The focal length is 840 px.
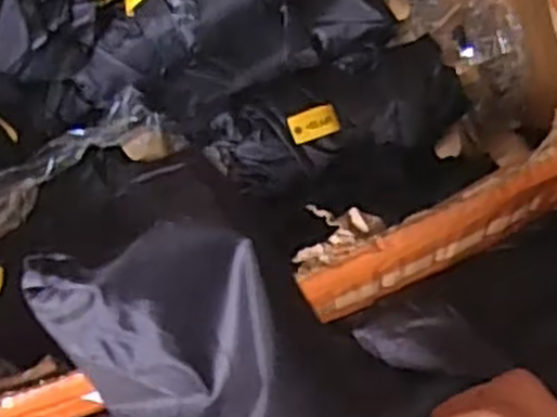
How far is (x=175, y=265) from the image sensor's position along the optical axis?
228 mm

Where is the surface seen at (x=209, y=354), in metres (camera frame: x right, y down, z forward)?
(-0.019, 0.042, 0.243)

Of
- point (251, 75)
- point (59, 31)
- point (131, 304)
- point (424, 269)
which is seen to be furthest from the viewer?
point (251, 75)

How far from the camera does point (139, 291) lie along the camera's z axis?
0.223 m

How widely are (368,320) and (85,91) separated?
0.754 ft

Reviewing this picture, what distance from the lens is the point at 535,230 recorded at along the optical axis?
18.04 inches

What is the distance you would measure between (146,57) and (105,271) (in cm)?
32.3

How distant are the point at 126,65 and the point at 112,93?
2.0 cm

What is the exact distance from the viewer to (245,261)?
0.234 meters

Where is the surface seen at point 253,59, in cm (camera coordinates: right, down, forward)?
(-1.6, -9.5, 54.0)

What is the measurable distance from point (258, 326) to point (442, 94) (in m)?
0.313

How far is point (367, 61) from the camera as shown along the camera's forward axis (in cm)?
51.6

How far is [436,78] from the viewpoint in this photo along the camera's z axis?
506 mm

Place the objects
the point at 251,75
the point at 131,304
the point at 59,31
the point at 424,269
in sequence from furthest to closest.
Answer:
the point at 251,75, the point at 59,31, the point at 424,269, the point at 131,304

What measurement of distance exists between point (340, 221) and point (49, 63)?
0.705 feet

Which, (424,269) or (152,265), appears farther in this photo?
(424,269)

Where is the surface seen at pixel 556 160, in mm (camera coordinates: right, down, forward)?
(127, -22, 377)

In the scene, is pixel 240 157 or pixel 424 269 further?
pixel 240 157

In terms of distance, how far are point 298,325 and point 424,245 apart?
148 mm

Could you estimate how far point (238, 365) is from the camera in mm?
239

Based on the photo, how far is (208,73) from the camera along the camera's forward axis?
0.542 m

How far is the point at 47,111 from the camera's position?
534 millimetres

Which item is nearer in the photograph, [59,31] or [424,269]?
[424,269]
